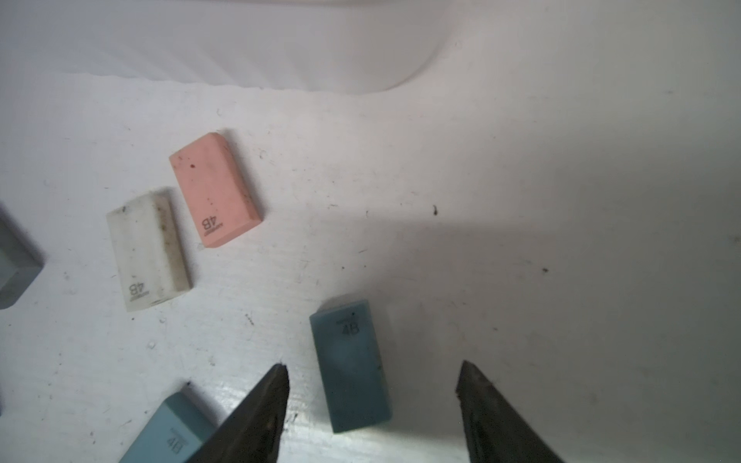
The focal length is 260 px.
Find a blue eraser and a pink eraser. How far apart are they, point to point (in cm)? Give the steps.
Blue eraser: pixel (348, 354), depth ≈ 10.6 cm
Pink eraser: pixel (225, 214), depth ≈ 11.5 cm
Difference in the image plane ≈ 7.7 cm
Depth difference = 11.5 - 10.6 = 0.9 cm
Total distance = sqrt(difference in the image plane^2 + depth difference^2) = sqrt(7.7^2 + 0.9^2) = 7.8 cm
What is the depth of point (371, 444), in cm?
11.2
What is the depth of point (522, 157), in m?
0.12
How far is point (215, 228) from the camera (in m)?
0.12
